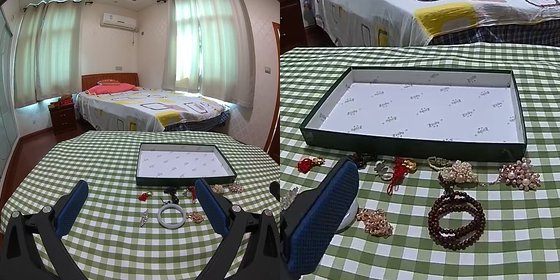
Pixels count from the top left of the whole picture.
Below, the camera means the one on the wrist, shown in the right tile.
the point at (378, 164) depth from viewpoint: 364 mm
the shallow dark green box at pixel (410, 144) depth from viewpoint: 369 mm
the point at (480, 115) depth from viewpoint: 446 mm
the pearl brooch at pixel (520, 174) depth from viewpoint: 327 mm
the point at (316, 199) depth from viewpoint: 91 mm
the point at (415, 273) depth from viewpoint: 257 mm
3D distance between the shallow dark green box at pixel (410, 144) and the pearl brooch at pixel (520, 174): 146 mm
farther object (the point at (344, 35) | the point at (375, 249)): The point at (344, 35)
